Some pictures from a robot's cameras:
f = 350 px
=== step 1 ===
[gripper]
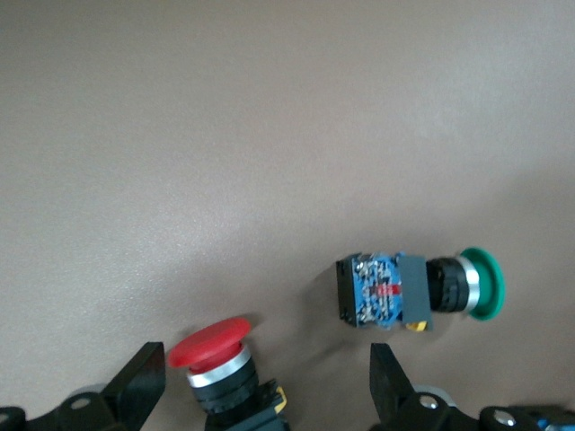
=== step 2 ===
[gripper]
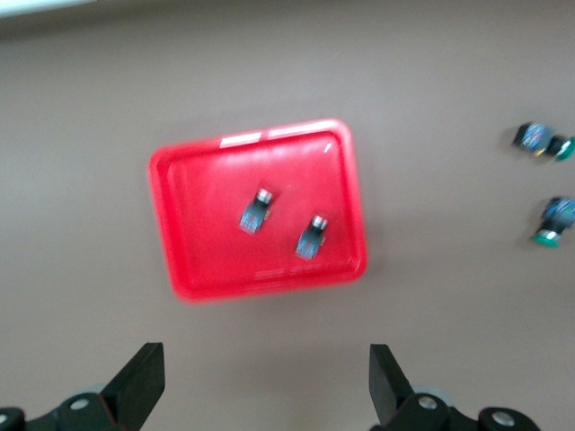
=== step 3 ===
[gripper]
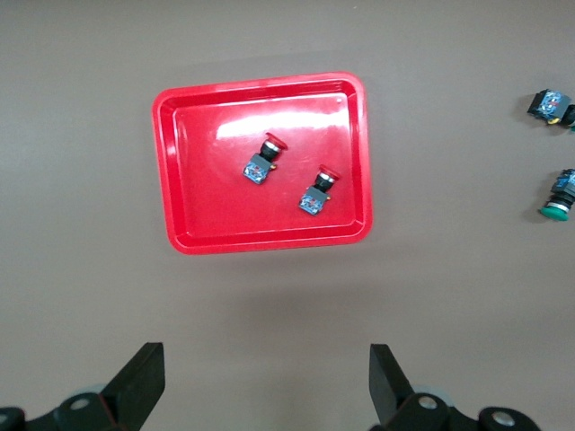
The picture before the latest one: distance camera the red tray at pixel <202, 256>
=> 609 mm
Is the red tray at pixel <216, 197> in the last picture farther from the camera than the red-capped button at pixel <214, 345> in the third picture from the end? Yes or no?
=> yes
